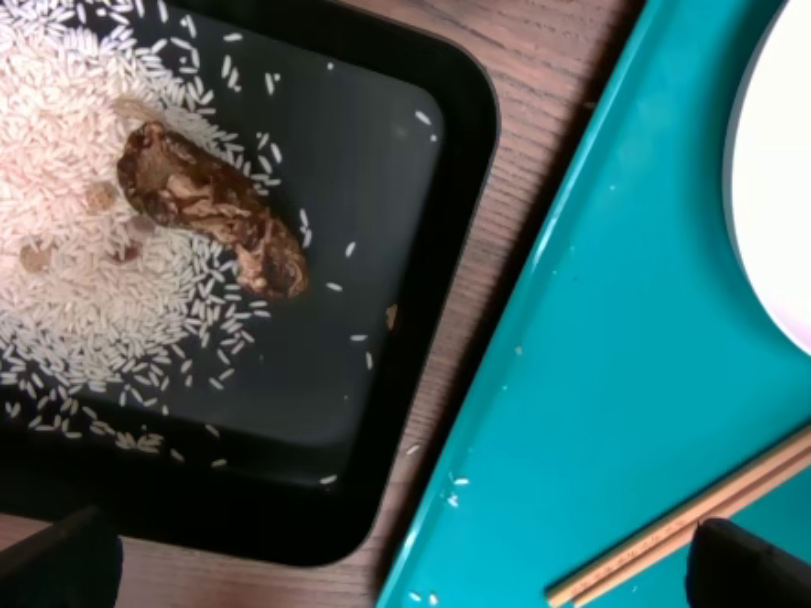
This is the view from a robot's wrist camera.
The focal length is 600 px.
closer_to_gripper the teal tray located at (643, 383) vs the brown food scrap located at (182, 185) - the brown food scrap
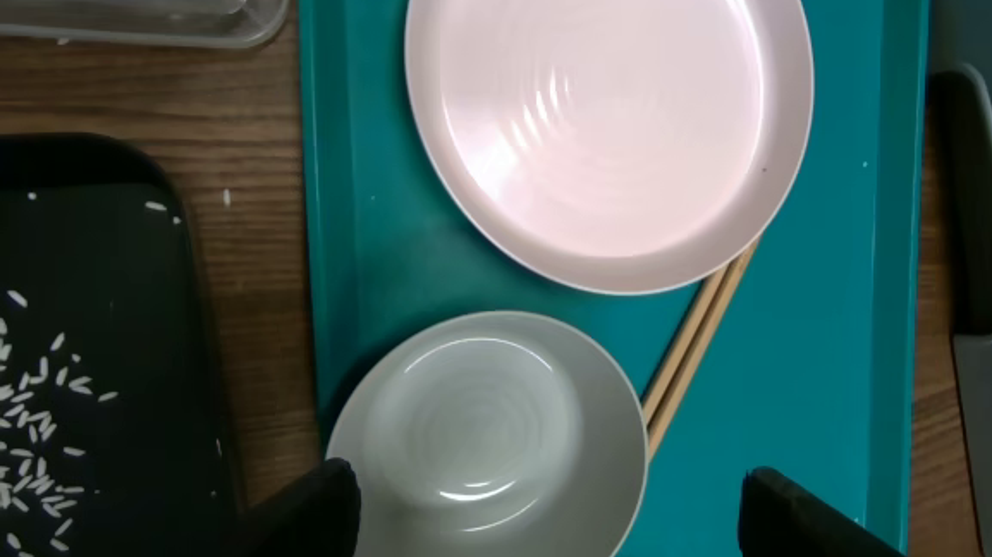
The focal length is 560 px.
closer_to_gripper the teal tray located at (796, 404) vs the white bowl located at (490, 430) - the white bowl
